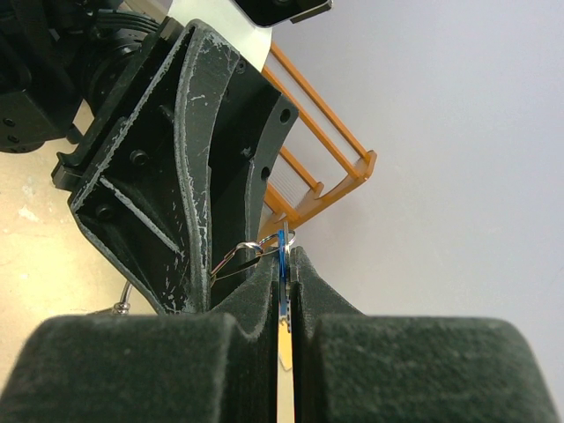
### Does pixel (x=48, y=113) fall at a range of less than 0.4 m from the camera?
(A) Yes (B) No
A

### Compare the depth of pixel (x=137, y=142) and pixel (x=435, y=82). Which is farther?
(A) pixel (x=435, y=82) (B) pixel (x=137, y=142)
A

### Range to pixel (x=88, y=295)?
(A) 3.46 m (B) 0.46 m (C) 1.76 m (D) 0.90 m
B

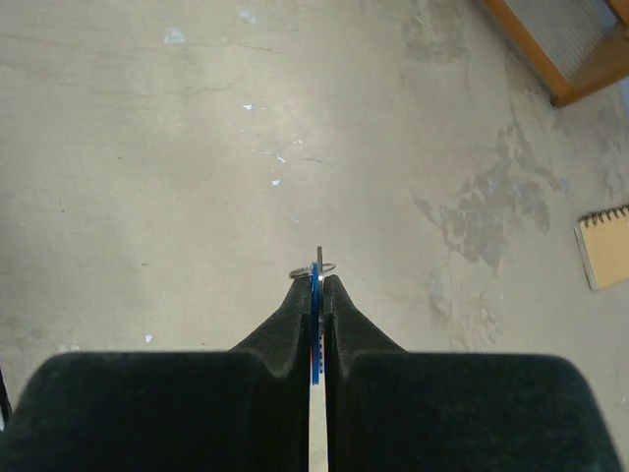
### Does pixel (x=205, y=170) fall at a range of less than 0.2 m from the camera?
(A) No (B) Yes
A

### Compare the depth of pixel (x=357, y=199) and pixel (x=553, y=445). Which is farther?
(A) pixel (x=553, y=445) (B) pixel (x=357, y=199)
B

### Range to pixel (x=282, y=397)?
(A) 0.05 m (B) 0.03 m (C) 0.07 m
A

